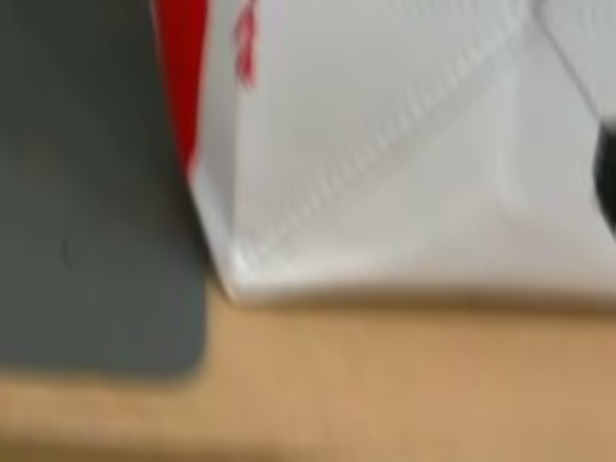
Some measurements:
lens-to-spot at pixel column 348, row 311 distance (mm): 320
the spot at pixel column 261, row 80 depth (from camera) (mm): 286
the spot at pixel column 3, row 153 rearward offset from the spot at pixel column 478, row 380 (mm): 70
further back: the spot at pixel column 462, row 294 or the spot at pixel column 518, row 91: spot at pixel column 462, row 294
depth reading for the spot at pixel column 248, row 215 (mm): 306
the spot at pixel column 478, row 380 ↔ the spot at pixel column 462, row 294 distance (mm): 43
